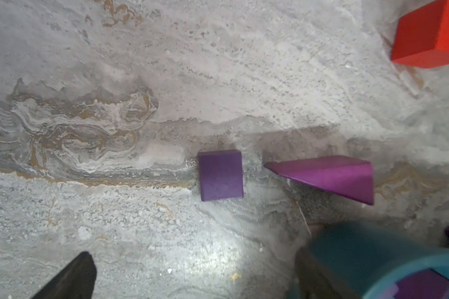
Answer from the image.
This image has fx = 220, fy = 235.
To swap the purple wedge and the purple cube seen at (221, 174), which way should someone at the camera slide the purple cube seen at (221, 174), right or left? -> right
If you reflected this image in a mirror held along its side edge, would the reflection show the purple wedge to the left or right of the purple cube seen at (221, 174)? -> left
